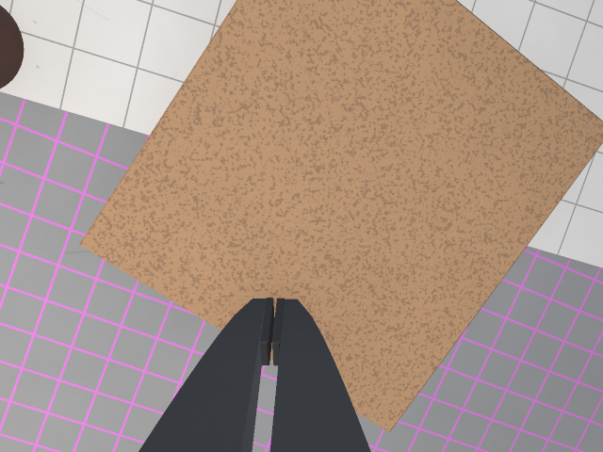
Input: you're the gripper. is the box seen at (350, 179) less than 2 cm from your fingertips? Return a boolean.
Output: false
Input: you're the gripper. is point (51, 331) less than 27 cm from your fingertips? Return a boolean.
Output: true
Input: you're the gripper. is point (89, 139) less than 4 cm from your fingertips? Return a boolean.
Output: false
Input: you're the gripper. is point (267, 282) less than 2 cm from your fingertips? Return a boolean.
Output: true
